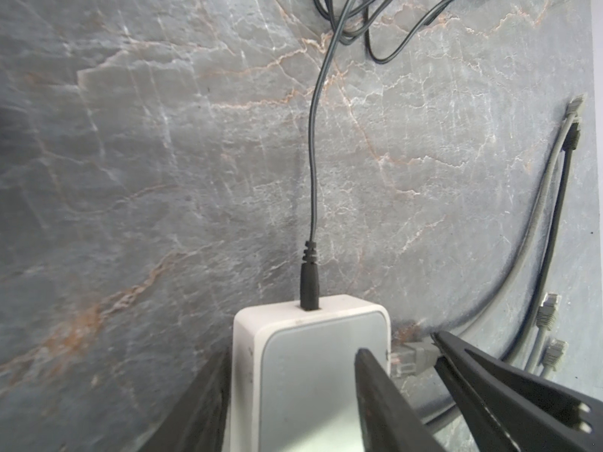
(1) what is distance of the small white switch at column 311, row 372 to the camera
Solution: Roughly 0.095 metres
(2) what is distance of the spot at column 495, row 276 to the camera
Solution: Roughly 0.235 metres
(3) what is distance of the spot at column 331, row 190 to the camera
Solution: Roughly 0.133 metres
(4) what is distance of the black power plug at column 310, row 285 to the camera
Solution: Roughly 0.106 metres
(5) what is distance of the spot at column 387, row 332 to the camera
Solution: Roughly 0.122 metres
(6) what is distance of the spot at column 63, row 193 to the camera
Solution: Roughly 0.074 metres
